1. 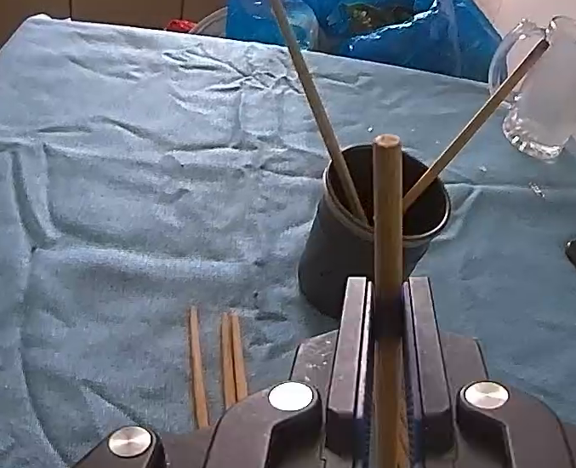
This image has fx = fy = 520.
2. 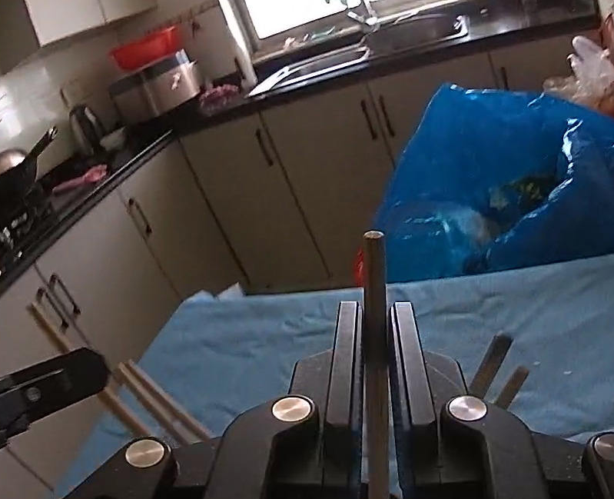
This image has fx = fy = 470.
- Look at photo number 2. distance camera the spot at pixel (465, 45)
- 46.1 inches
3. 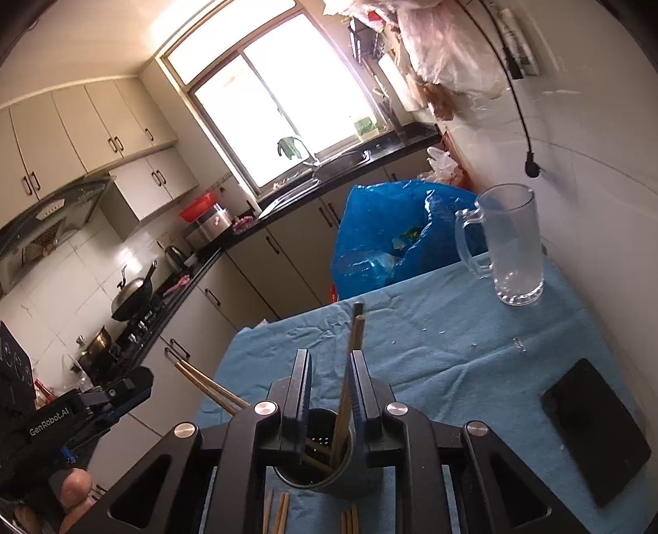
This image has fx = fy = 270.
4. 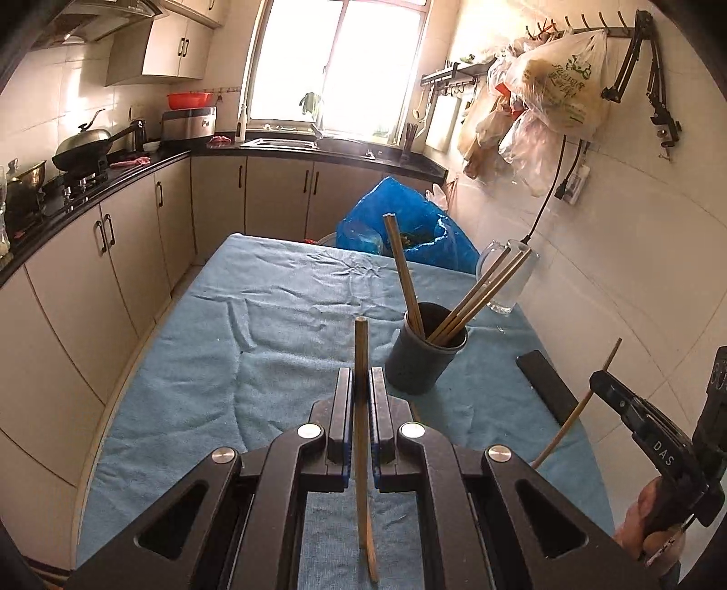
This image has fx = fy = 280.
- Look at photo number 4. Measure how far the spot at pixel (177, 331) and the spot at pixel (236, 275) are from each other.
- 6.5 inches
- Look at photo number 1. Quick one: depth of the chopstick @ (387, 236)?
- 4.3 inches
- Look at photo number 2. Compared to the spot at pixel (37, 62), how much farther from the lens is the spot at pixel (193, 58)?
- 15.0 inches
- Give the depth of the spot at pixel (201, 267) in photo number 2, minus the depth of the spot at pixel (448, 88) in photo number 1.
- 42.5 inches
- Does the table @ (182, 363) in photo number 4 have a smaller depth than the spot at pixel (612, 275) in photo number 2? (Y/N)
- Y
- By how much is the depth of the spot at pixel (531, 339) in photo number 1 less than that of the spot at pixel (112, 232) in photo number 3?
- 38.7 inches
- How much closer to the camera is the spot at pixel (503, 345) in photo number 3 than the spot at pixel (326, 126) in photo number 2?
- 46.0 inches
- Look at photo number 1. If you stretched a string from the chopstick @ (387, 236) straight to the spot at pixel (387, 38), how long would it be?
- 24.0 inches
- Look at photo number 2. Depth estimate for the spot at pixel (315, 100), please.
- 55.0 inches
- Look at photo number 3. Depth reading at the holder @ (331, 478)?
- 6.3 inches
